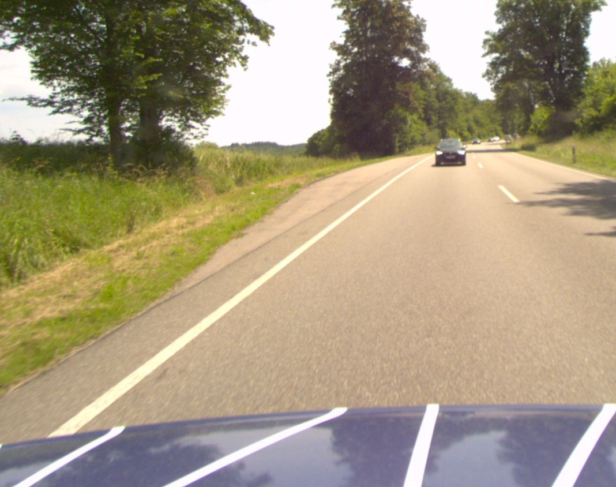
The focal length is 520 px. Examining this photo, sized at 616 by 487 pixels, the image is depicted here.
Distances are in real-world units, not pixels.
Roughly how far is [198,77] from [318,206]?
26.5ft

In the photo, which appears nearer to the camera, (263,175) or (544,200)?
(544,200)

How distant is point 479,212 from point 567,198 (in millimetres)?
3103

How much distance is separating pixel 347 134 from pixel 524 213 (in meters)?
59.6

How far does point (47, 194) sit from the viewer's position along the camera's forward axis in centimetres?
1170

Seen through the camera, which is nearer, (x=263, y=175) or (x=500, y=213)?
(x=500, y=213)

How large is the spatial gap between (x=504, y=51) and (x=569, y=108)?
10.5m

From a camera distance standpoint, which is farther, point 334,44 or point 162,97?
point 334,44

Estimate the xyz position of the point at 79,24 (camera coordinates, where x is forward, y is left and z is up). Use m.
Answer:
(15.69, 6.16, 6.15)

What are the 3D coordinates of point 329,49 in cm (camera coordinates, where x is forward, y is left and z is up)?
(6465, -270, 2426)

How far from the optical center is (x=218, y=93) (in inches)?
844

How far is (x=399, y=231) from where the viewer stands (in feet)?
31.3

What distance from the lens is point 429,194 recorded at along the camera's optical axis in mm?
15302

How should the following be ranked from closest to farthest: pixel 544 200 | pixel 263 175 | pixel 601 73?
pixel 544 200 → pixel 263 175 → pixel 601 73

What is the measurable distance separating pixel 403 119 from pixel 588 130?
85.9ft

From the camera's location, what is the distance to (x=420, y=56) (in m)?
55.8

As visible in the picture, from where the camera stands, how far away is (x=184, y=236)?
33.9 ft

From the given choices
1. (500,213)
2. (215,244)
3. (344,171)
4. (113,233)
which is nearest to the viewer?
(215,244)

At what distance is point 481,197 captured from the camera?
45.5 ft

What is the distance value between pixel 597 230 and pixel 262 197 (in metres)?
10.3

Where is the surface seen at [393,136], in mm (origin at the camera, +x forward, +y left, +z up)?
(56439, -9580, 11569)

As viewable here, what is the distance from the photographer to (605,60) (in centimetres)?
4805

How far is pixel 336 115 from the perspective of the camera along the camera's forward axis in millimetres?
59102
